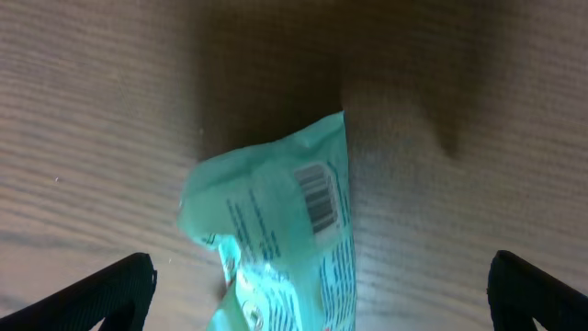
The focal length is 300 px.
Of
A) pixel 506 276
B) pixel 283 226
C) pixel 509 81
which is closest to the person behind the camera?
pixel 506 276

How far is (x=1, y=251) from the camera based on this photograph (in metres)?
0.160

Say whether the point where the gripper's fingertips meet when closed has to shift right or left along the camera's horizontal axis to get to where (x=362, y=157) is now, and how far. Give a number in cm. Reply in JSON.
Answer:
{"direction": "right", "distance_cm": 3.0}

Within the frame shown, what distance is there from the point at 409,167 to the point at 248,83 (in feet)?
0.258

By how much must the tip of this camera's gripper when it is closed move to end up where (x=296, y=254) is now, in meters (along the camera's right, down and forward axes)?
(0.001, -0.004, 0.004)

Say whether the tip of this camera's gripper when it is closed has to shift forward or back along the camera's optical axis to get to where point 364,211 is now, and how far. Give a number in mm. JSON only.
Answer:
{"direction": "forward", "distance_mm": 44}

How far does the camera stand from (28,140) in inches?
5.50

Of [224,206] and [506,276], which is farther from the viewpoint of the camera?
[224,206]

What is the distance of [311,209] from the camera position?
10.2 cm

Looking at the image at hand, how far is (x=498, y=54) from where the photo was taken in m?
0.116

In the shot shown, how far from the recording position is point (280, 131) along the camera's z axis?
13.0 cm

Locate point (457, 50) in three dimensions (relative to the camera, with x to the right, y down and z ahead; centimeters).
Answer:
(6.4, -4.5, 11.6)

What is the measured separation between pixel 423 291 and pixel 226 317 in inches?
3.82

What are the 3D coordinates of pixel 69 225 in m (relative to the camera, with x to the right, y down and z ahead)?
(-0.117, 0.031, 0.152)

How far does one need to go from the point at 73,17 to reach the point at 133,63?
29 mm

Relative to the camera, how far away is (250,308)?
0.121 meters

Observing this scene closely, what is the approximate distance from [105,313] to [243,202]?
4.6 cm

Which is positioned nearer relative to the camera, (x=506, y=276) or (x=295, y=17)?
(x=506, y=276)

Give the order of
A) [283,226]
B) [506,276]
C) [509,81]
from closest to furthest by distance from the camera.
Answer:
[506,276] < [283,226] < [509,81]

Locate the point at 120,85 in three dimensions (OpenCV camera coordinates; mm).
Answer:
(-77, -35, 129)

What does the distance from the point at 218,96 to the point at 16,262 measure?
14.9 centimetres

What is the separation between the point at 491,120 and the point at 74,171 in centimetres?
19.1

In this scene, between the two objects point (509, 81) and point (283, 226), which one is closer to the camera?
point (283, 226)

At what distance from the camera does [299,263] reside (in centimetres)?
10.0

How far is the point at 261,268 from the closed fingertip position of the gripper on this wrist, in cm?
1.1

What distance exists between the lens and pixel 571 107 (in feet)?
0.393

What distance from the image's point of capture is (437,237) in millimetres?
141
